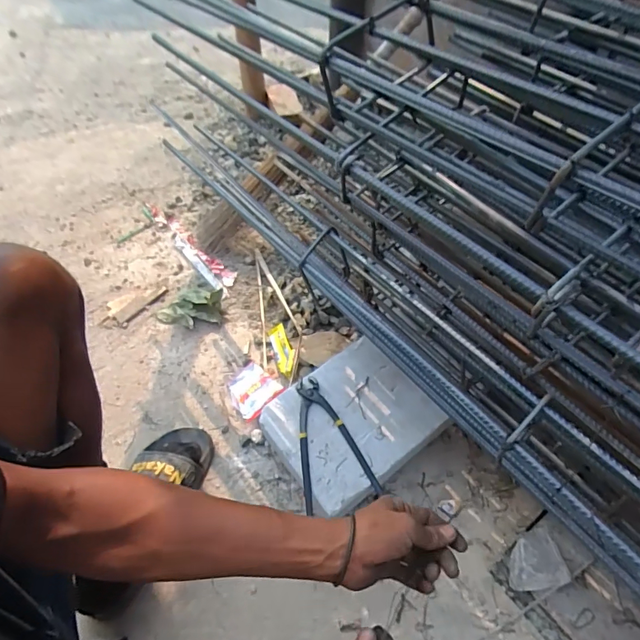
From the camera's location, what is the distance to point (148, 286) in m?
0.94

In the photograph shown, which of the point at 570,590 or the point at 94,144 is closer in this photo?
the point at 570,590

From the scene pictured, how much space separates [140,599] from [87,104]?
5.166 feet

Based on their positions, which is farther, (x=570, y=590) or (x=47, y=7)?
(x=47, y=7)

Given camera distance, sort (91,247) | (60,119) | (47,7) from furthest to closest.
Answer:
(47,7), (60,119), (91,247)

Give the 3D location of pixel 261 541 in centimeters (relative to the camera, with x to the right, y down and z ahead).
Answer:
(-5.0, 18.9, 37.0)

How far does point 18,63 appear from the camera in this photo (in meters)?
1.70

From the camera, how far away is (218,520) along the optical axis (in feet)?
1.21

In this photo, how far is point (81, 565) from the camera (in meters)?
0.34

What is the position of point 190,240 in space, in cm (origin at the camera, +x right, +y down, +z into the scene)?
(-30.9, -19.1, 103.5)

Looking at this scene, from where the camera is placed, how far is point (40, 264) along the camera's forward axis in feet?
1.27

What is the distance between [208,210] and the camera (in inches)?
43.29

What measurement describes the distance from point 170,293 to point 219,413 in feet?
1.00

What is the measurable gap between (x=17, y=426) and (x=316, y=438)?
0.40m

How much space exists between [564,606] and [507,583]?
73mm

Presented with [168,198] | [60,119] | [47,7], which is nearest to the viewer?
[168,198]

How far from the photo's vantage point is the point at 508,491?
68.9cm

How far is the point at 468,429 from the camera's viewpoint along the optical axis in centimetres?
54.4

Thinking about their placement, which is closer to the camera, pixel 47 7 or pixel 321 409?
pixel 321 409

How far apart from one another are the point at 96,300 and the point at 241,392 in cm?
40.1

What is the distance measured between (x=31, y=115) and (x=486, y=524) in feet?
5.72

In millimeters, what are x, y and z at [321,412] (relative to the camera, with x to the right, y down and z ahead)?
(3, 145, 681)

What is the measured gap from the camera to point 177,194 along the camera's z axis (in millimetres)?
1146
